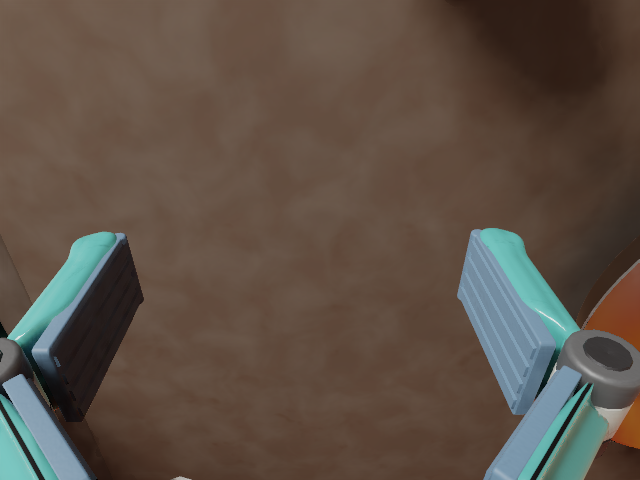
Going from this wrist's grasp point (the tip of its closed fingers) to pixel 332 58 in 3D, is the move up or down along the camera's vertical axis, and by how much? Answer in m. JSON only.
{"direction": "up", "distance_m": 0.124}

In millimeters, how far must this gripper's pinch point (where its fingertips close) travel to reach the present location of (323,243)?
240

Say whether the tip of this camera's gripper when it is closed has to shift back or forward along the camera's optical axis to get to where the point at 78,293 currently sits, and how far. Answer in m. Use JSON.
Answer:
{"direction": "back", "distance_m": 0.030}

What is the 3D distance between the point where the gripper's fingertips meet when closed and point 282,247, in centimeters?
24.2

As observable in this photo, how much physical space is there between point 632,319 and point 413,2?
34.6cm

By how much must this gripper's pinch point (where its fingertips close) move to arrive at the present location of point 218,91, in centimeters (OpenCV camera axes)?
(-6.2, -10.6, 17.0)

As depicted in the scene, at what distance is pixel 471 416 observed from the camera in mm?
509

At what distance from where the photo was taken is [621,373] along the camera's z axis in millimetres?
86

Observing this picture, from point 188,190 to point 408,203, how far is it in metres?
0.17

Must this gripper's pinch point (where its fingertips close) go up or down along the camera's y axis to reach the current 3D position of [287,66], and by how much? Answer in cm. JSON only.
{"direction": "up", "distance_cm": 12.0}

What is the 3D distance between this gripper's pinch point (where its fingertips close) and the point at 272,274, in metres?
0.26

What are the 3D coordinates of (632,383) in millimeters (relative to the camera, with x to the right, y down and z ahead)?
(58, 26, 84)

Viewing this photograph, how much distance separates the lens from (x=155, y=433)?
1.684 feet

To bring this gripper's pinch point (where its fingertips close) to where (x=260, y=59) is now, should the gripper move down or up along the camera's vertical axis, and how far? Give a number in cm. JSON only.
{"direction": "up", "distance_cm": 12.3}

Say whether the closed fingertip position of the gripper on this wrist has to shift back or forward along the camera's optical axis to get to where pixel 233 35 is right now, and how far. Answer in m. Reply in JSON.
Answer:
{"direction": "forward", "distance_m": 0.151}

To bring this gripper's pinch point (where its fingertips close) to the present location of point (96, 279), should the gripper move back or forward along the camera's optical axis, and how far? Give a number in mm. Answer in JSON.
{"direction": "back", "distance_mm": 25}

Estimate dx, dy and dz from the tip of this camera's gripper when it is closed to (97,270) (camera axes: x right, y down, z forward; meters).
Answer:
(-0.049, 0.001, -0.023)

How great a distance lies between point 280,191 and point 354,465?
38.2cm

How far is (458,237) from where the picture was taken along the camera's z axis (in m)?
0.38

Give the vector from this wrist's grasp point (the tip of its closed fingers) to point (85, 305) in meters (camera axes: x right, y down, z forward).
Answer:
(-0.048, 0.008, -0.030)
